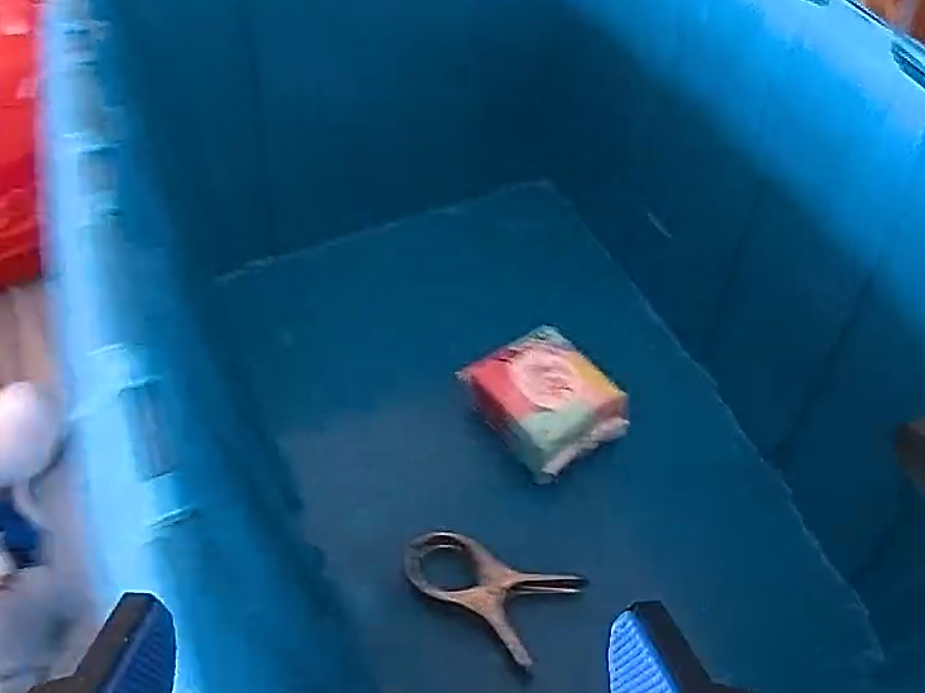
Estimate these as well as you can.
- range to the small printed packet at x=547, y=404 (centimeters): 46.3
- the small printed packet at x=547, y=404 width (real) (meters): 0.075
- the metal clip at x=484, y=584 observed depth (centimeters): 43.3
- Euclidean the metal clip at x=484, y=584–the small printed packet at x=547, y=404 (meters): 0.115
